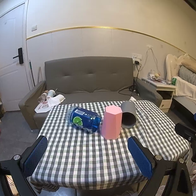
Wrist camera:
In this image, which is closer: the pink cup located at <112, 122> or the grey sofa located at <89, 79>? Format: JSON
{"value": "pink cup"}

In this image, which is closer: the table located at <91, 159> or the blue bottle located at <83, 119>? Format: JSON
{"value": "table"}

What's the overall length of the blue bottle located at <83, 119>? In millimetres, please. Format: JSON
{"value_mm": 120}

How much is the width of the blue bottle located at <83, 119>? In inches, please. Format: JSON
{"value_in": 2.6}

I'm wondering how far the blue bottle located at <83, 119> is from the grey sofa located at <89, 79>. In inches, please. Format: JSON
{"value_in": 37.1}

